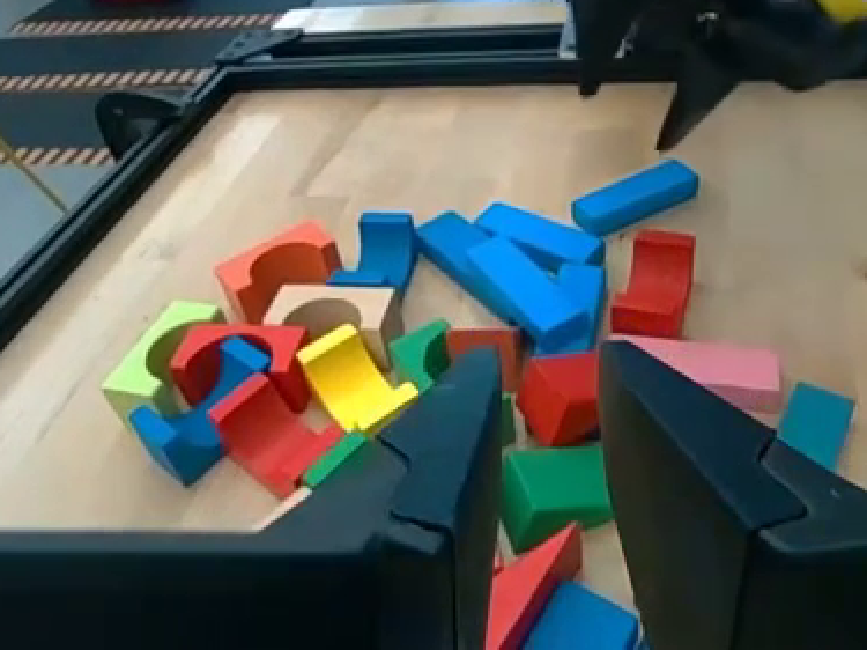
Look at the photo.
Would pushing the plain wooden block at (x=317, y=308) to the left, as seen from the camera, move it toward the green block at (x=137, y=382)? -> Yes
Explaining to a person looking back at the camera: is the green block at (x=137, y=382) on their right or left relative to the plain wooden block at (x=317, y=308)? -> Right
